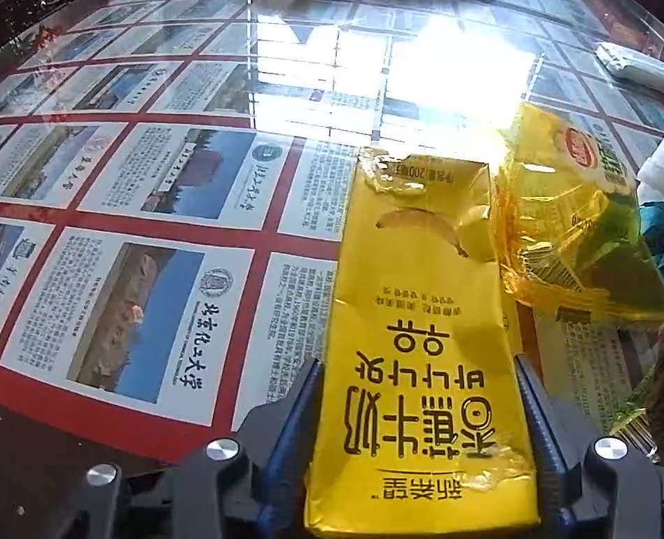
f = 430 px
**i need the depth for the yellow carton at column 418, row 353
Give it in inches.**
around 4.1 in

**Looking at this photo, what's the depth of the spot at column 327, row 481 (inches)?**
around 3.3 in

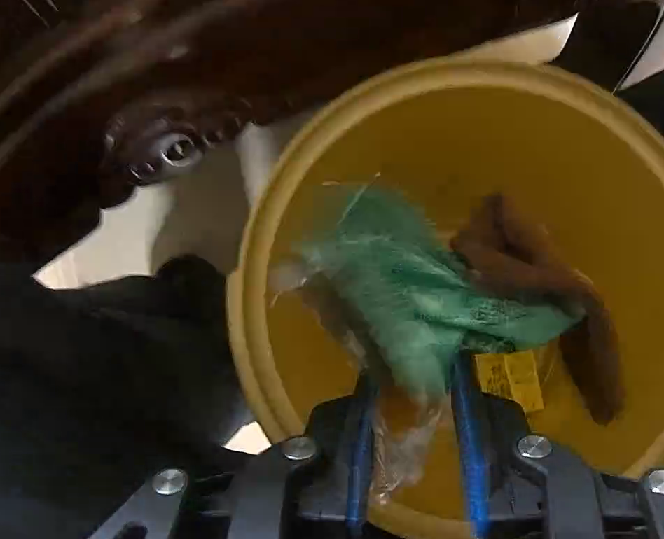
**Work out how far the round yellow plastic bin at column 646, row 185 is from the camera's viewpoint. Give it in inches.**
around 8.9 in

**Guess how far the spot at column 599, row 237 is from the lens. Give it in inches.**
around 11.5 in

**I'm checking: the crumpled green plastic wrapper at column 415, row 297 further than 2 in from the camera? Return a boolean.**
true

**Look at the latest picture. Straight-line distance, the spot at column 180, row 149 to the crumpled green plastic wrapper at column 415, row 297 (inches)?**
around 7.4 in

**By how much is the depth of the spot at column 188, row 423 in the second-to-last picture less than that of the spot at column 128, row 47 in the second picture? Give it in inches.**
2.0 in

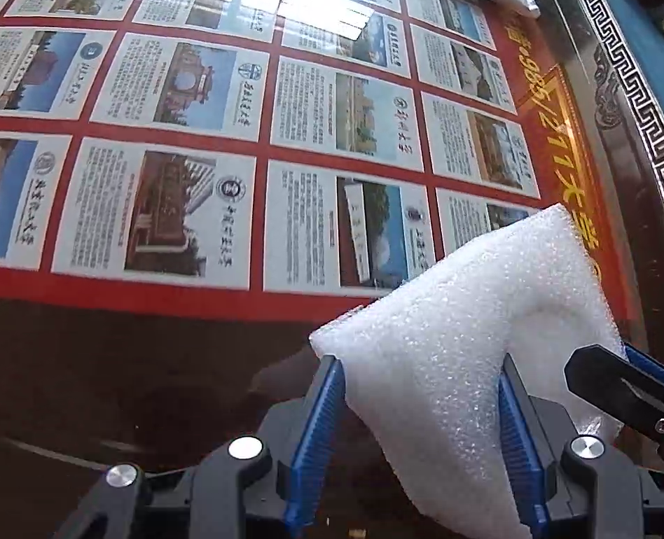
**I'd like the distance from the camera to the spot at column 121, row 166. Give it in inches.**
around 7.8 in

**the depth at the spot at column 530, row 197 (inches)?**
around 11.5 in

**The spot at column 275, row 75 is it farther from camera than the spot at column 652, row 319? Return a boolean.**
false

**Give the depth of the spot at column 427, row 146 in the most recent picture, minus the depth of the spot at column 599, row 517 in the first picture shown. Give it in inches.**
8.6 in

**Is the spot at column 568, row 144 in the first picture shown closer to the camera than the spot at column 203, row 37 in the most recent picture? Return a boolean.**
true

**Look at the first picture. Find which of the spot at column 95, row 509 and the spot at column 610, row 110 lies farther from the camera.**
the spot at column 610, row 110

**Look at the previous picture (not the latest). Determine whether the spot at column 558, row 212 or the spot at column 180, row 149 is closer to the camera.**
the spot at column 180, row 149

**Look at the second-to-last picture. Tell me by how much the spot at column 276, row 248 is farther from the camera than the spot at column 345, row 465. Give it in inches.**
around 6.4 in

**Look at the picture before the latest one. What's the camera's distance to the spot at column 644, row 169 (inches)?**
around 8.7 in

